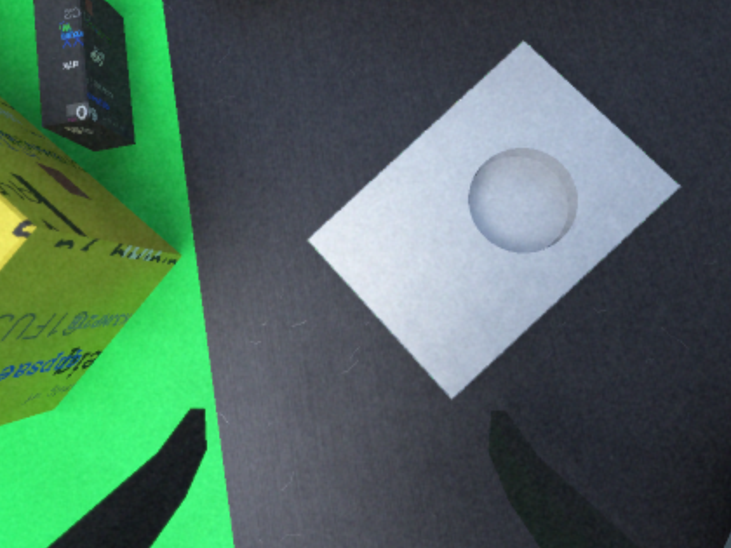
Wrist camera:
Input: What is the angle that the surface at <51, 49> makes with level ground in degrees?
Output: 0
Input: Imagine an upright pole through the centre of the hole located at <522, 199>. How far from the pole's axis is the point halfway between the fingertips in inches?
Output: 3.4
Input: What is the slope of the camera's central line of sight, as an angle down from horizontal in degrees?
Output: 85
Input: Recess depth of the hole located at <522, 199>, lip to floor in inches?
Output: 0.4
